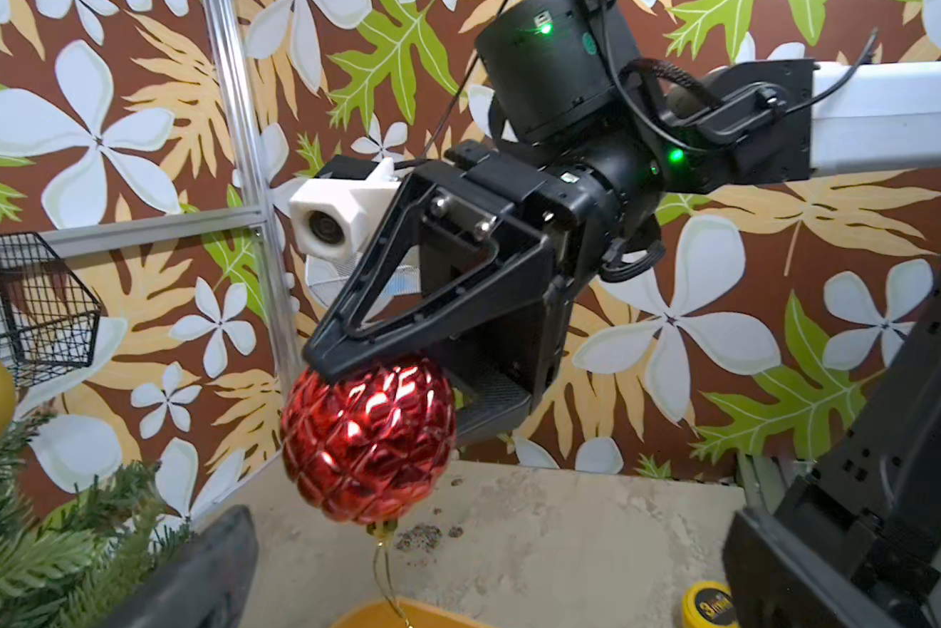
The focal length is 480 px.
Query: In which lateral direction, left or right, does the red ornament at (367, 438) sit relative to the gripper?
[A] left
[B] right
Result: [A] left
